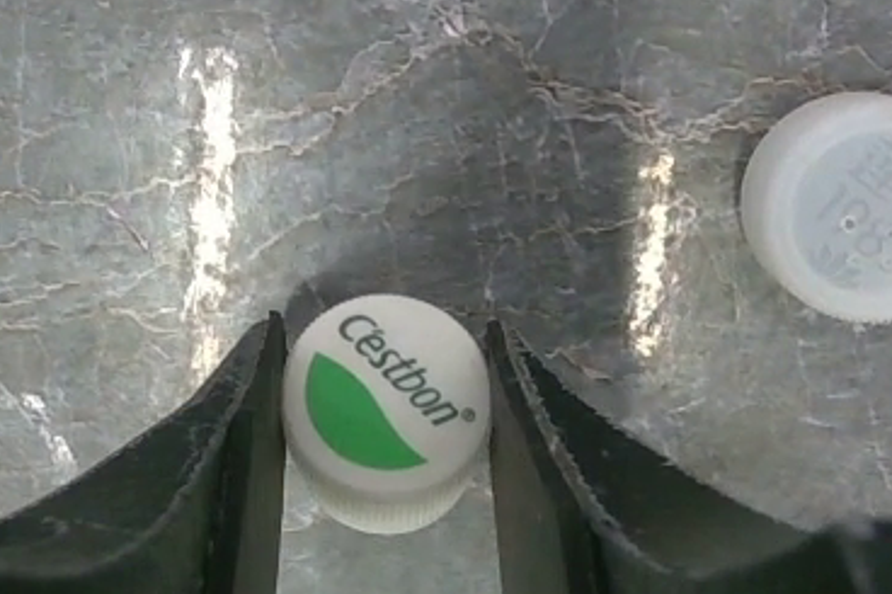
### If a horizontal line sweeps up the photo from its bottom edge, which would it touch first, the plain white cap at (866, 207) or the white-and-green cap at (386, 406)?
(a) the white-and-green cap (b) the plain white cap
(a)

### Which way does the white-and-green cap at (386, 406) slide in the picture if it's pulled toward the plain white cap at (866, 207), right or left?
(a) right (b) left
(a)

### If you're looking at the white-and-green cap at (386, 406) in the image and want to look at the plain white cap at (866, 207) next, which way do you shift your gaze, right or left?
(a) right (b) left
(a)

